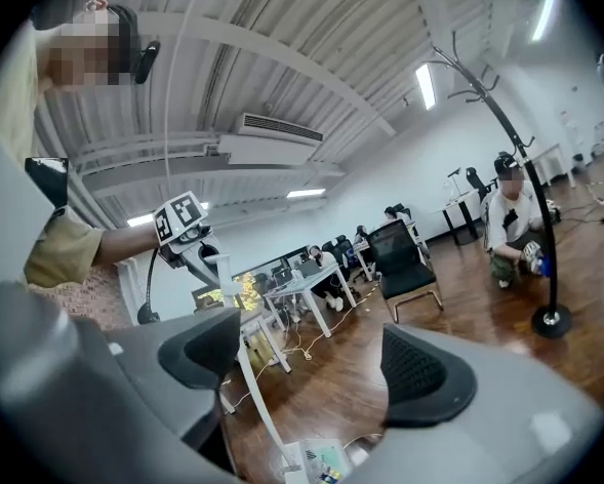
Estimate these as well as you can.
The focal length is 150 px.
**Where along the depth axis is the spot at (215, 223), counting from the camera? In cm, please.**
I'd estimate 285.0 cm.

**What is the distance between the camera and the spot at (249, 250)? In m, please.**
3.716 m.

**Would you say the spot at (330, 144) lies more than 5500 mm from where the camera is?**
no

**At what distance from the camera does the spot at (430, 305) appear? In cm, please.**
Roughly 125.5 cm from the viewpoint.

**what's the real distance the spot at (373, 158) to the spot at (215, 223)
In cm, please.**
approx 388.1 cm

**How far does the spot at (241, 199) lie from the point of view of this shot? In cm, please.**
It's roughly 349.0 cm from the lens.

